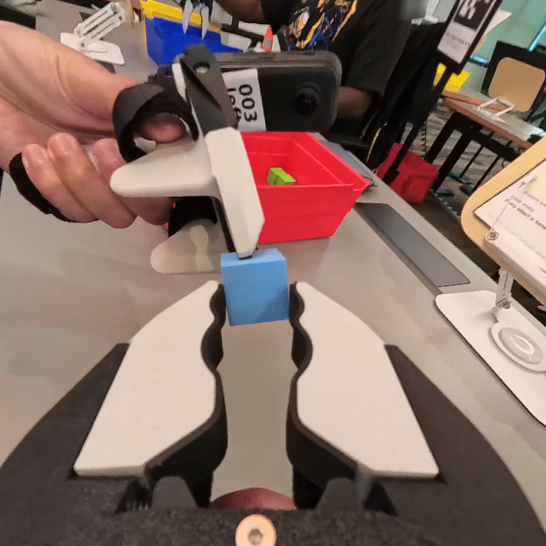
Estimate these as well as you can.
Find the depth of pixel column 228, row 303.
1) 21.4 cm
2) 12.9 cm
2) 12.9 cm
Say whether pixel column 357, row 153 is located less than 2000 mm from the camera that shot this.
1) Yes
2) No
1) Yes
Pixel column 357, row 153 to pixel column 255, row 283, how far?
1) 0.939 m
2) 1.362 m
2) 1.362 m
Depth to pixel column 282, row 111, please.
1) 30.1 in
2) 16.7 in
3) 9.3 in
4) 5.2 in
3) 9.3 in
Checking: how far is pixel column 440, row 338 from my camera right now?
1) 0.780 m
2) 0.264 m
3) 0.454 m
3) 0.454 m
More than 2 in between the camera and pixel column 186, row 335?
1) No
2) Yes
2) Yes
